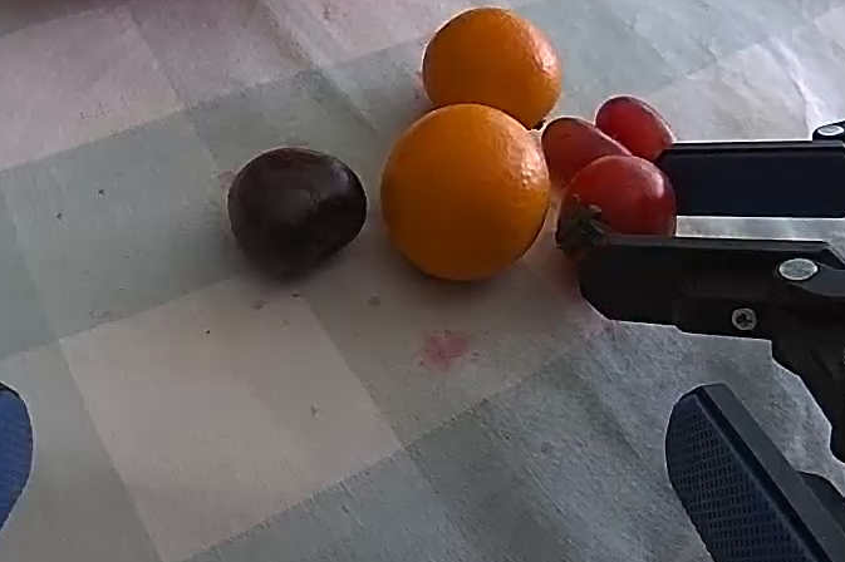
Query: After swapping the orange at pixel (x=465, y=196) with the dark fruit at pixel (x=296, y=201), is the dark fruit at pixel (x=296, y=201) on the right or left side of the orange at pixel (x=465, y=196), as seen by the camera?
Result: Right
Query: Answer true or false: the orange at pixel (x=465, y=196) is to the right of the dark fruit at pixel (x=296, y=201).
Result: True
